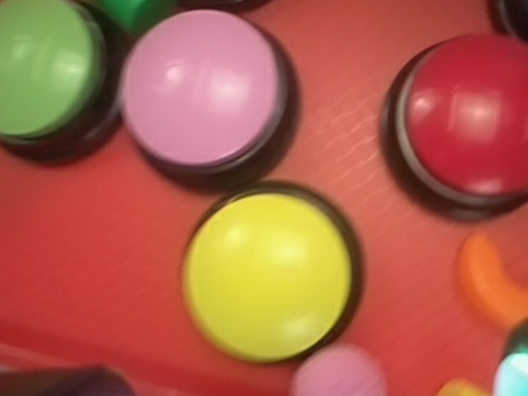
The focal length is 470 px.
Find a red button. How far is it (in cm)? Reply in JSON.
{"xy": [483, 119], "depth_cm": 19.6}
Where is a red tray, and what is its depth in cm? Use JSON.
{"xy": [44, 266], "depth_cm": 23.6}
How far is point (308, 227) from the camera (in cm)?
20.0
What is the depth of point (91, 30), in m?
0.213
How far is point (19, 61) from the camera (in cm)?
20.8
